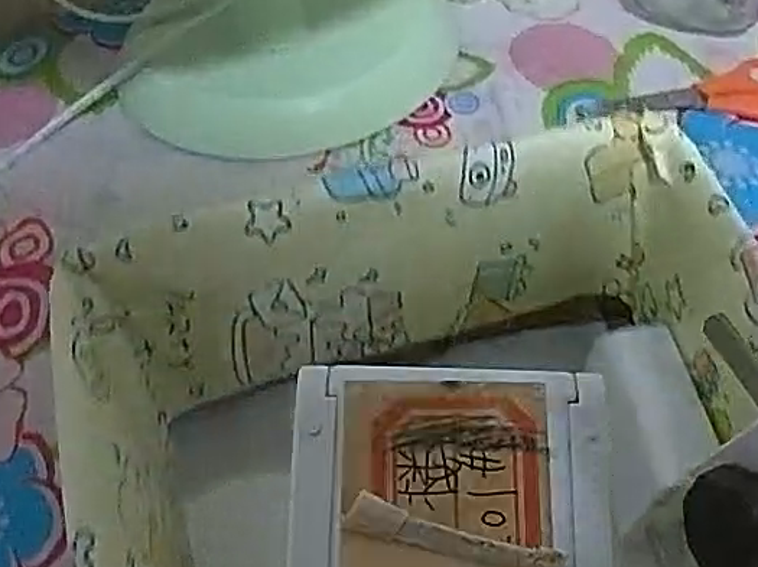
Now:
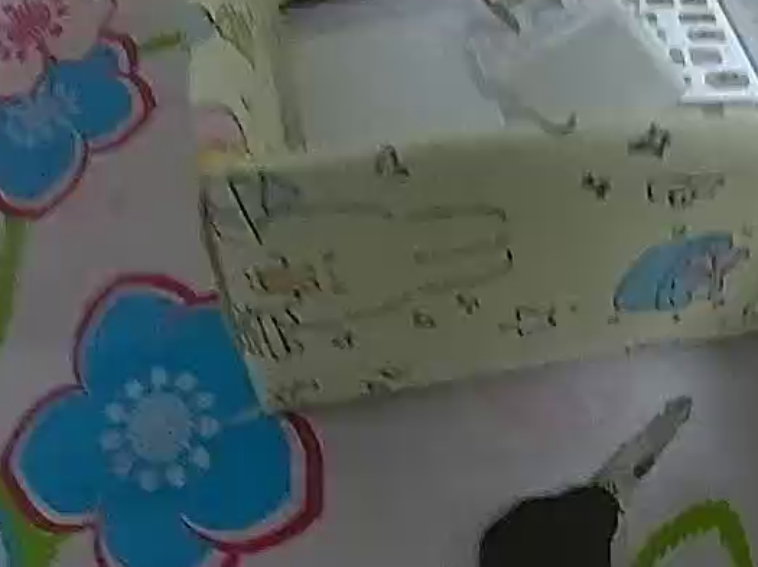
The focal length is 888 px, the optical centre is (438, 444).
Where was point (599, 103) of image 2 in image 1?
hidden
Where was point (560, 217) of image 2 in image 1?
out of view
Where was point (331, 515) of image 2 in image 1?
out of view
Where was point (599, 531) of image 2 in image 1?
out of view
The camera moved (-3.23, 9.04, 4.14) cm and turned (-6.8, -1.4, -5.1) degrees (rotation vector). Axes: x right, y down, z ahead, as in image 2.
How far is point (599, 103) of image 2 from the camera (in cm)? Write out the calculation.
Match in image 1: hidden, so can't triangulate
Estimated depth ~ 21.5 cm
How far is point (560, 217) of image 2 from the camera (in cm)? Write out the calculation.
Match in image 1: out of view, so can't triangulate
Estimated depth ~ 16.0 cm
